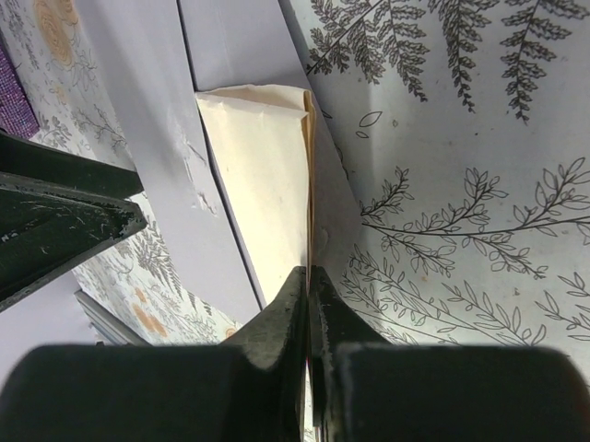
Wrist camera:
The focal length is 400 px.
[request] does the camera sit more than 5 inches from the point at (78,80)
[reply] Yep.
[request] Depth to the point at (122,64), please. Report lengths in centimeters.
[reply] 20.7 centimeters.
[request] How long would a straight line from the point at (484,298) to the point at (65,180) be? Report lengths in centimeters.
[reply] 23.6 centimeters.
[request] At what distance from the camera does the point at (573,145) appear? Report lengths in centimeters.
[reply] 8.5 centimeters.
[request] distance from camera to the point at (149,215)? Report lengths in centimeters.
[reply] 28.1 centimeters.
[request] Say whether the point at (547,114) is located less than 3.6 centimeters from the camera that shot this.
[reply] Nope.
